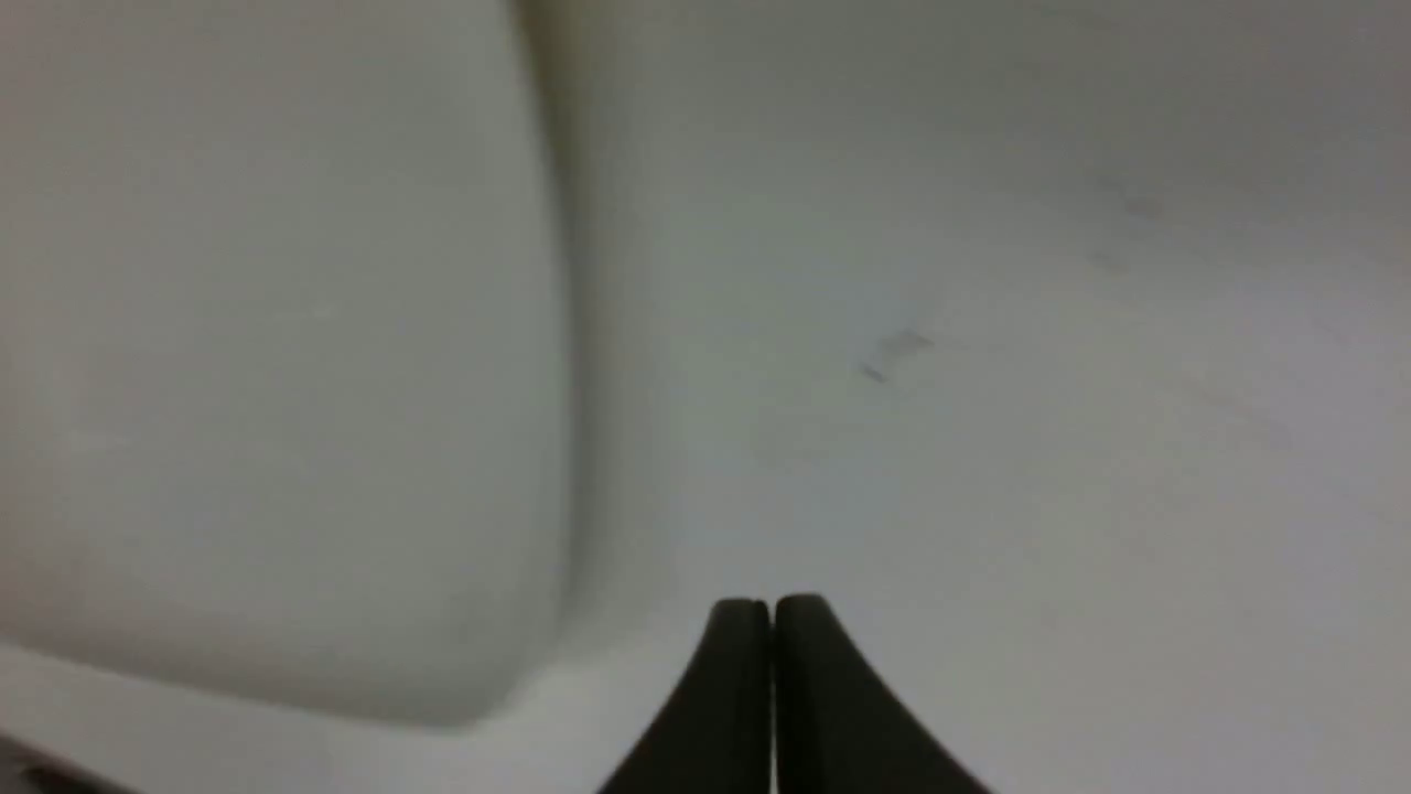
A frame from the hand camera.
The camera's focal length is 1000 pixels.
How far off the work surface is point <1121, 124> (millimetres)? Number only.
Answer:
0
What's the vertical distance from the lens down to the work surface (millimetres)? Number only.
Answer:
229
